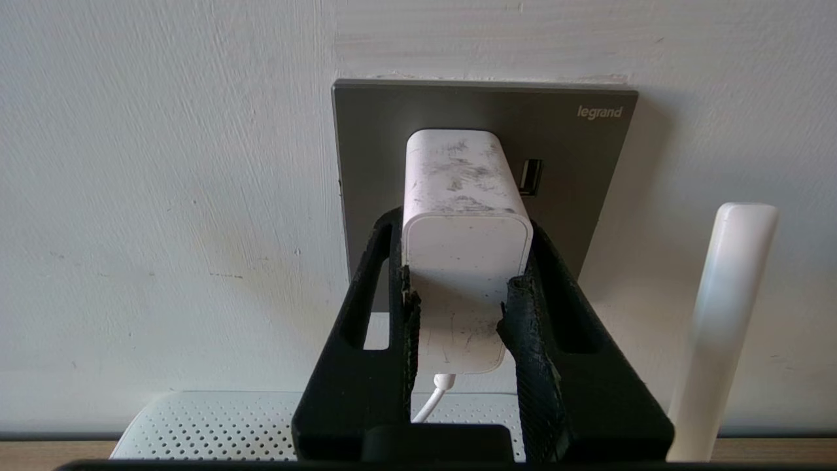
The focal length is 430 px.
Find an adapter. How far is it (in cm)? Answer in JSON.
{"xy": [461, 196], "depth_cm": 9.9}
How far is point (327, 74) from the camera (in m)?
0.126
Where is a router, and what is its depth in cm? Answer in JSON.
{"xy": [210, 421], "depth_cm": 20.2}
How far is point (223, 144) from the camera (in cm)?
13.7
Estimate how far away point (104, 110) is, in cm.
13.0
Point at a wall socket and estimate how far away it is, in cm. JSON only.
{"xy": [367, 131], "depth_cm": 12.8}
